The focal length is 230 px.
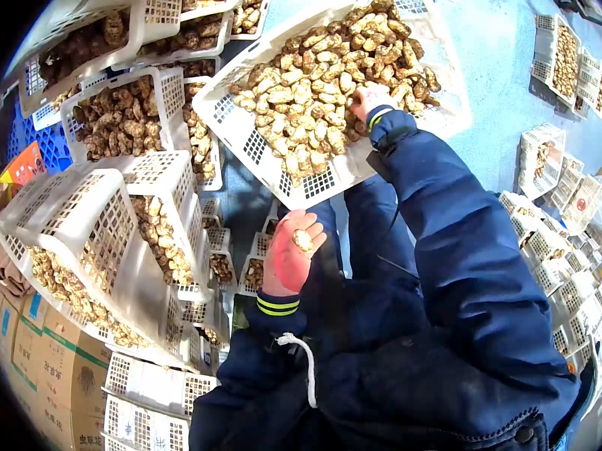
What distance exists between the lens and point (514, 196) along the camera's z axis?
88.9cm

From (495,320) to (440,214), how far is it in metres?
0.151

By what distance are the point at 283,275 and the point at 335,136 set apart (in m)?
0.328

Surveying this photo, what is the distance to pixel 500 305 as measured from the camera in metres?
0.148

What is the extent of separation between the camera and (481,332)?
0.147 metres

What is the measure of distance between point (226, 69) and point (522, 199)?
1.562 metres

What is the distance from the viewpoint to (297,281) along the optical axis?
0.366 metres

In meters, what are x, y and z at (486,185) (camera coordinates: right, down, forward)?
(1.131, -0.253, 1.073)

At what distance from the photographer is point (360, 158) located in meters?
0.502

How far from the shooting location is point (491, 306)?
15.6 cm

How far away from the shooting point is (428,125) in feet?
1.483

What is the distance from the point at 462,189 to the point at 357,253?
0.386 meters

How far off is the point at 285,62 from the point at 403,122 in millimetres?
270

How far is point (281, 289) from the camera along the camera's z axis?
1.111 ft

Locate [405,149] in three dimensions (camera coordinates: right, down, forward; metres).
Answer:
(0.150, -0.112, 0.302)

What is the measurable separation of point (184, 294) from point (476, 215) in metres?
0.607

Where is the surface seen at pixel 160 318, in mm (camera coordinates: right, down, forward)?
(-281, 180, 367)

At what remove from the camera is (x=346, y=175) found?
50.1 centimetres
